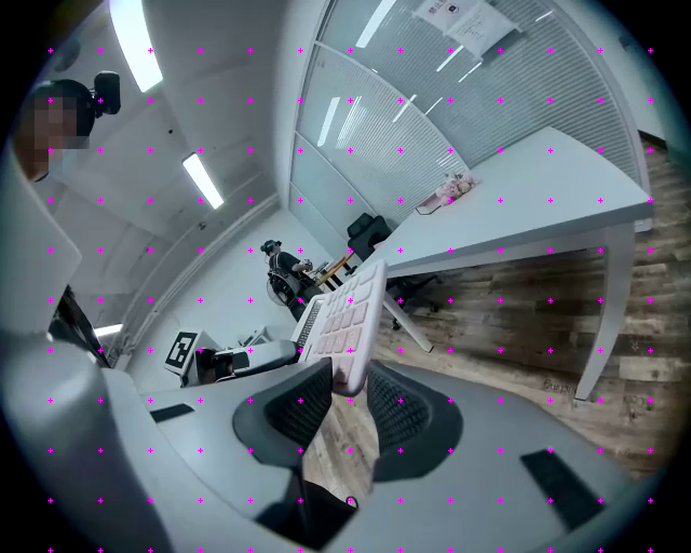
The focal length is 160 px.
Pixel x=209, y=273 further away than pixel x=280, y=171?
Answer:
Yes
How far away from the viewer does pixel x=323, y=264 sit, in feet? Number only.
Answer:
8.4
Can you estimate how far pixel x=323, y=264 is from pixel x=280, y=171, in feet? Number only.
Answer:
6.6
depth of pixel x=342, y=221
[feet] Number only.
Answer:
8.4
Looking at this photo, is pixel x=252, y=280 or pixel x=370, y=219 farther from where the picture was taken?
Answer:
pixel x=252, y=280
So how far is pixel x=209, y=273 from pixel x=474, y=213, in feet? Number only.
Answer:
15.6
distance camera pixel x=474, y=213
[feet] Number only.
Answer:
1.3
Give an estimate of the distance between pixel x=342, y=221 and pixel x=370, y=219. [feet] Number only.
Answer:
2.7
